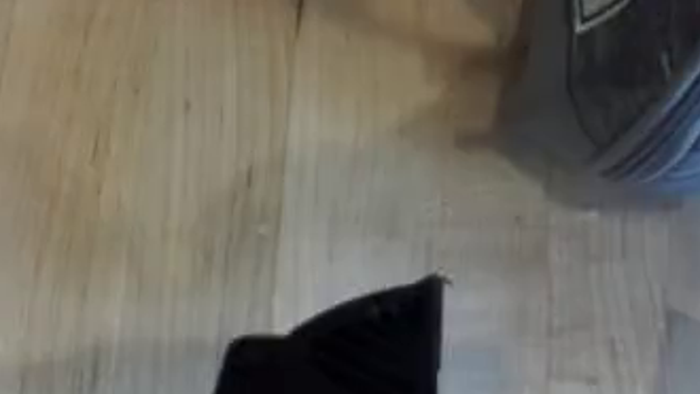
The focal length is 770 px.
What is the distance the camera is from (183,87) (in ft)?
0.895

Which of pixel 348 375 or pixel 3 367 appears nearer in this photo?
pixel 348 375

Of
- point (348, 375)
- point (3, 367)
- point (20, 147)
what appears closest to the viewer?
point (348, 375)

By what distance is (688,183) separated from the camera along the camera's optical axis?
26.8cm

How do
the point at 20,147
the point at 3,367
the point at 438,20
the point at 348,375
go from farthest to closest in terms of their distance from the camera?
the point at 438,20 > the point at 20,147 > the point at 3,367 > the point at 348,375

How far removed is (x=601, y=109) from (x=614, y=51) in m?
0.016

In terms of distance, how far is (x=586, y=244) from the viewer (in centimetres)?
26.4

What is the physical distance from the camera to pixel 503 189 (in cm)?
26.8

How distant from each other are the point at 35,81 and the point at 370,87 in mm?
109

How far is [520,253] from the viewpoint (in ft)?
0.858

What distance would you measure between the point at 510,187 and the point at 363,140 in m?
0.054

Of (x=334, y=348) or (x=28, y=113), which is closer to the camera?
(x=334, y=348)

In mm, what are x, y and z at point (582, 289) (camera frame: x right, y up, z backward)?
(81, -32, -259)

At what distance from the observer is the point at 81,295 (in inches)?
9.87

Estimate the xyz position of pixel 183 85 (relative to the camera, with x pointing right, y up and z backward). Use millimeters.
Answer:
(-55, 37, -273)

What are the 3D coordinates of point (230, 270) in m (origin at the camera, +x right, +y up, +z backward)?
(-0.038, -0.024, -0.255)

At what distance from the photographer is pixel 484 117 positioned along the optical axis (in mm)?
276

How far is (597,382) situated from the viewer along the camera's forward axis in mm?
250

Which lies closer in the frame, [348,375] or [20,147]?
[348,375]

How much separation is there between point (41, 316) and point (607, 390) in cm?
18.3

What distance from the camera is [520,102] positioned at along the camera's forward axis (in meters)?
0.278

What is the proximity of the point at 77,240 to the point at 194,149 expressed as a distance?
0.046 metres
